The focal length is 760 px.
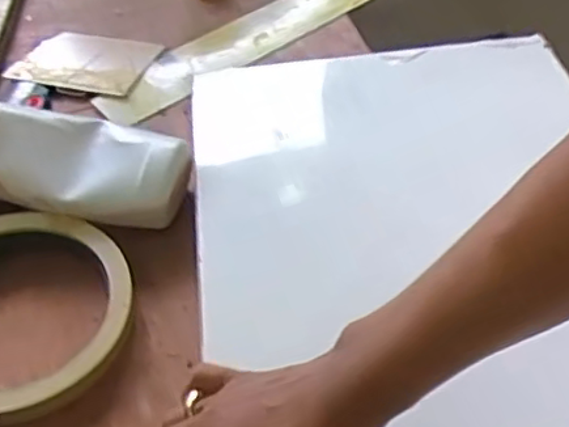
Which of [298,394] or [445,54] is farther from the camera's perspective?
[445,54]

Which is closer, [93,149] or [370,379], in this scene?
[370,379]

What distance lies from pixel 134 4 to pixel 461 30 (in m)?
0.765

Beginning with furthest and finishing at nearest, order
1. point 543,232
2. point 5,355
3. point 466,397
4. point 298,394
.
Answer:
point 5,355
point 466,397
point 298,394
point 543,232

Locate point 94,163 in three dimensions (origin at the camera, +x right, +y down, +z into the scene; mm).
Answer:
(-163, -43, 645)

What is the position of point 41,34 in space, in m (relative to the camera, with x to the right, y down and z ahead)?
(-0.296, -0.217, 0.913)

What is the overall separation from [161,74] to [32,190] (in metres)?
0.249

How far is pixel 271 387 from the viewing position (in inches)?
17.09

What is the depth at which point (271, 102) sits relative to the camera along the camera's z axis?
0.784 meters

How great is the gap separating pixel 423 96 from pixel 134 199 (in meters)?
0.336

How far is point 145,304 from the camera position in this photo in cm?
59.0

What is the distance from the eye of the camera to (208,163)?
2.585 feet

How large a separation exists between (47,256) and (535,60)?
1.718ft

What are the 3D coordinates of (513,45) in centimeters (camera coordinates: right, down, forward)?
(23.6, -17.4, 79.2)

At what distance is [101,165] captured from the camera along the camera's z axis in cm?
64.4

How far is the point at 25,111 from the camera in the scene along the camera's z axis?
0.675 metres

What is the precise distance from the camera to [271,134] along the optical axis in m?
0.794

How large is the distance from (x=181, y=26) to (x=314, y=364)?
0.624m

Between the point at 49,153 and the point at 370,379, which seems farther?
the point at 49,153

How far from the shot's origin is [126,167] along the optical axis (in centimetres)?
64.7

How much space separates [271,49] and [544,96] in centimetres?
30.4

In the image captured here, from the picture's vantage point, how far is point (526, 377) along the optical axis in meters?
0.475

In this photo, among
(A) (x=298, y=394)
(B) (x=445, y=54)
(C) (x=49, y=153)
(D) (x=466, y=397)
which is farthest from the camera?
(B) (x=445, y=54)
